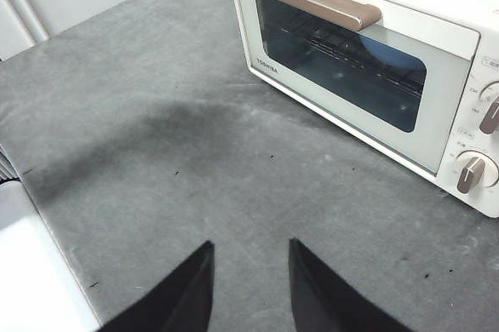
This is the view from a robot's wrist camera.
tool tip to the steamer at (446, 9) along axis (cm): 19
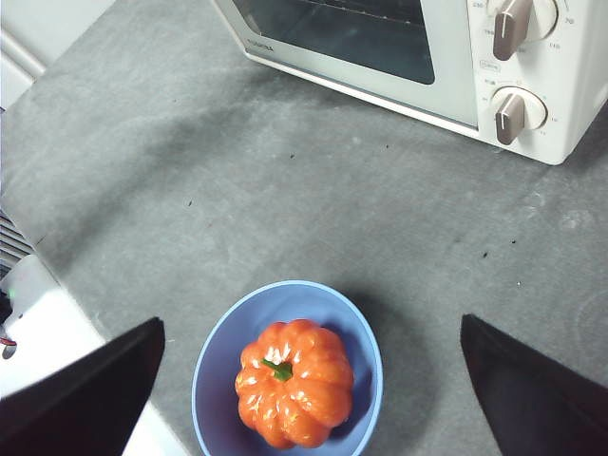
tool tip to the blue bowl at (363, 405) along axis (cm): 13
